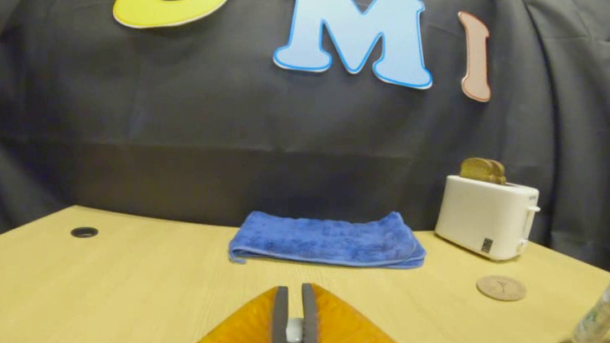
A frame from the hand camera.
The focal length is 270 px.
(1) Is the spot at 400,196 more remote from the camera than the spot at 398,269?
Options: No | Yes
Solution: Yes
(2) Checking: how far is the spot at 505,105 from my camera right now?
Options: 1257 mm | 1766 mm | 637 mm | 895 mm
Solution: 637 mm
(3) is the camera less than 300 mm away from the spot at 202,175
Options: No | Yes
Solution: No
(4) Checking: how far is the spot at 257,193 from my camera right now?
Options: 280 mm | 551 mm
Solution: 551 mm
